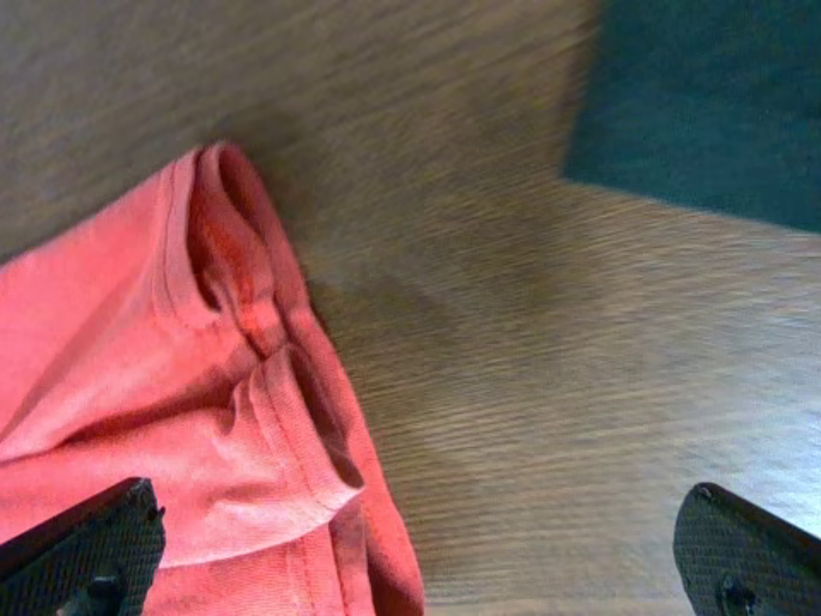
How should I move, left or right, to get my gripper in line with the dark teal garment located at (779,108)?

right

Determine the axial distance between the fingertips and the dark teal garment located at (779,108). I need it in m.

0.05 m

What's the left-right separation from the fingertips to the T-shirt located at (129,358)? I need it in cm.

left 9 cm

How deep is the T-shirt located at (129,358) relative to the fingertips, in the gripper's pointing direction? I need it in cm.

8 cm

